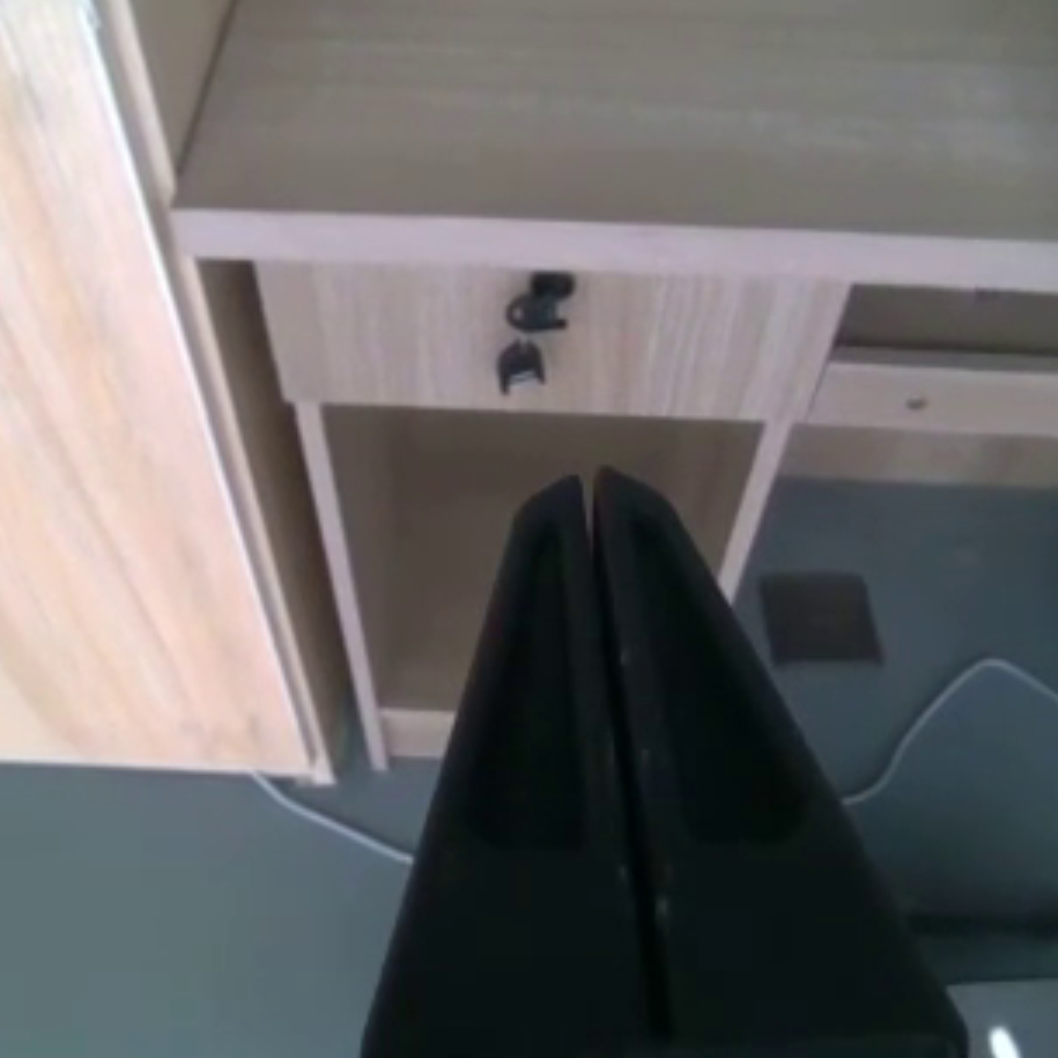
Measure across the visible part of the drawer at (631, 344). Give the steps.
Physical size ≈ 28.9 cm
Edges: (273, 332), (828, 352)
Apparent size = √((828 − 273)² + (352 − 332)²) = 555 px
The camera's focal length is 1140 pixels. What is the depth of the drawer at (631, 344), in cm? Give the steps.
Depth = focal length × physical size / apparent size = 1140 × 28.9 / 555 = 59.4 cm
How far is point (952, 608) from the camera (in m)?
1.23
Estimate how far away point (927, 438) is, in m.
1.26
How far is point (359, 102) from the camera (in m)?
0.55
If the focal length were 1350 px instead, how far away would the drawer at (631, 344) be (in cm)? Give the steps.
Depth = focal length × physical size / apparent size = 1350 × 28.9 / 555 = 70.3 cm
